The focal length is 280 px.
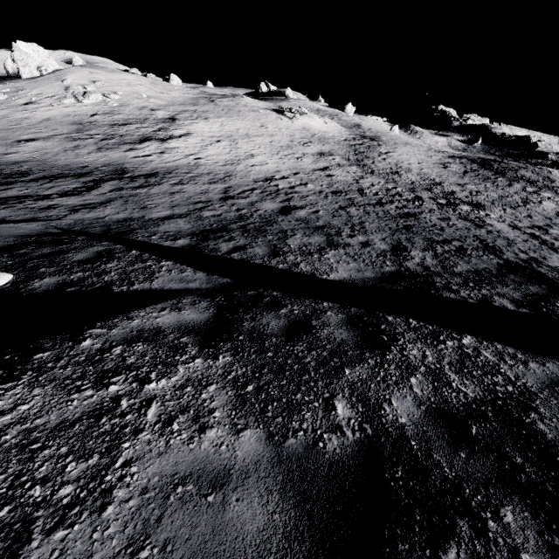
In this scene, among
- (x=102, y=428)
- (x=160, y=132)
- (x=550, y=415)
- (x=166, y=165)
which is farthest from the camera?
(x=160, y=132)

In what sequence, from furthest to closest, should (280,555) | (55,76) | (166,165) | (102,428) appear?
(55,76) > (166,165) > (102,428) > (280,555)

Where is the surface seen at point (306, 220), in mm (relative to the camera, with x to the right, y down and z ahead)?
(1062, -2350, 11141)

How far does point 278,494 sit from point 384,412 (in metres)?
1.29

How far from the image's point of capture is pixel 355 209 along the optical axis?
1379 centimetres

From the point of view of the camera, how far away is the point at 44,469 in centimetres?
168

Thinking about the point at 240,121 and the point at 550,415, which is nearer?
the point at 550,415

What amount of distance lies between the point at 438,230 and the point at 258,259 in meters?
8.63

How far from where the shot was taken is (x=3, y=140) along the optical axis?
18.2 meters

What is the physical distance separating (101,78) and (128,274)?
3798cm

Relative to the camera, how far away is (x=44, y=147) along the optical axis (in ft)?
59.2

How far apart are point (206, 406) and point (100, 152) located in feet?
71.1

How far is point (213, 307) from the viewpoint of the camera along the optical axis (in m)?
4.51

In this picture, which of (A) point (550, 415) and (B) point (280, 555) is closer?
(B) point (280, 555)

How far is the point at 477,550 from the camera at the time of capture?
156cm

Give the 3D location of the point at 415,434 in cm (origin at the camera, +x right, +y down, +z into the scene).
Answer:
(116, 132, 238)

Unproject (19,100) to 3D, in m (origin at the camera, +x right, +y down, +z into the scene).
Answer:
(-23.07, -15.86, 24.81)

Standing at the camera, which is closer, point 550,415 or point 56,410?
point 56,410

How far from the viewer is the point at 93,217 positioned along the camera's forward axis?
9.85 meters

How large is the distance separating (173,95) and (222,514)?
44349 millimetres

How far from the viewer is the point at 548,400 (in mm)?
3010

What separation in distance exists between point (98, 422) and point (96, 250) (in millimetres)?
5665

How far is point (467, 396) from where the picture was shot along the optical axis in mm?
2936
